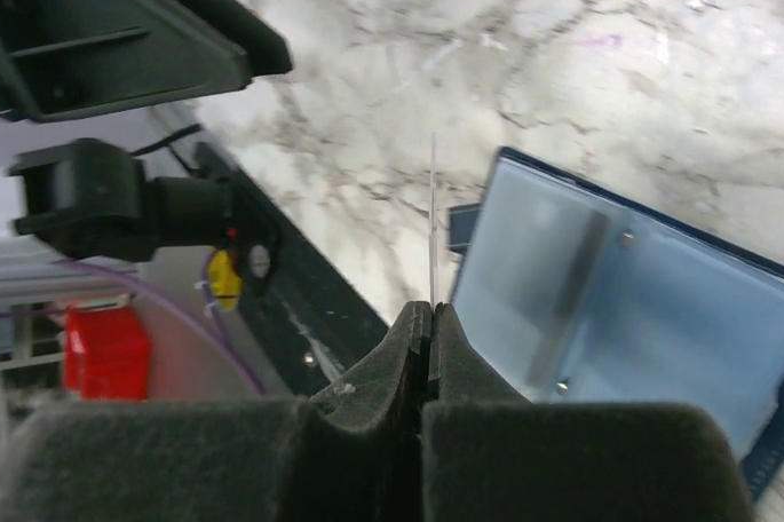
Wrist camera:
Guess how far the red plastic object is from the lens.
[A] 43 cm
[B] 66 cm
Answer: [B] 66 cm
